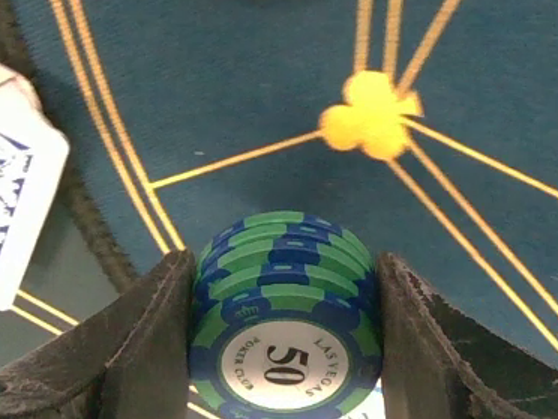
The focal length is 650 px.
What distance separates the surface at 233,233 from the camera?
5.3 inches
What distance separates the surface at 398,176 from the camera?
6.8 inches
What distance separates the surface at 414,301 from the camera?
4.5 inches
What distance separates the surface at 527,301 from the camera?
7.4 inches
